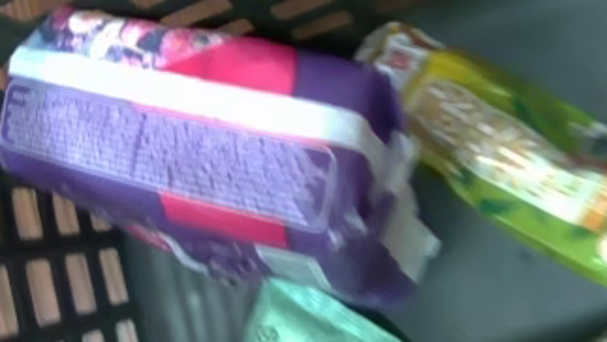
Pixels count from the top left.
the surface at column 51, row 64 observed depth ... 7.0 in
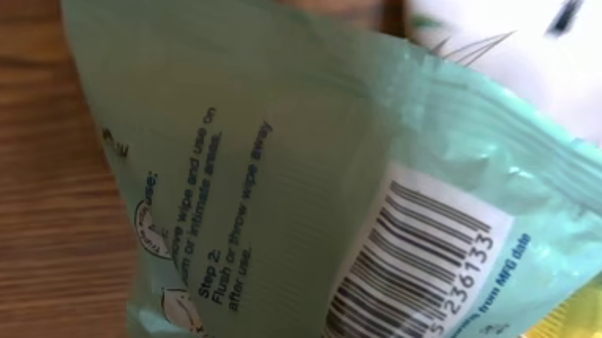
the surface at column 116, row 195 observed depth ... 6.6 in
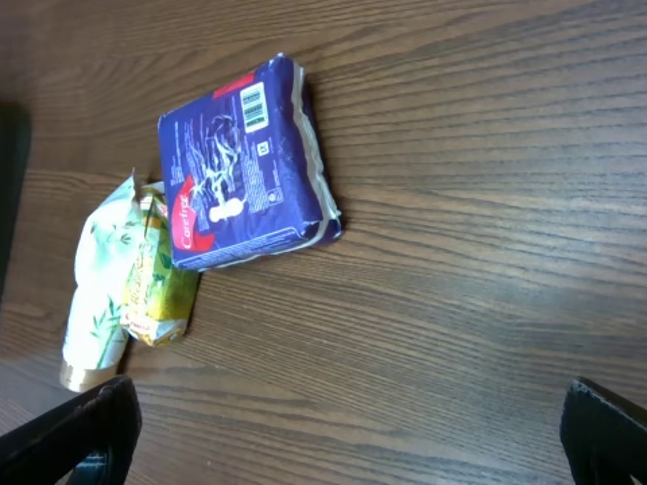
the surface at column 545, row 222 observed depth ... 10.0 in
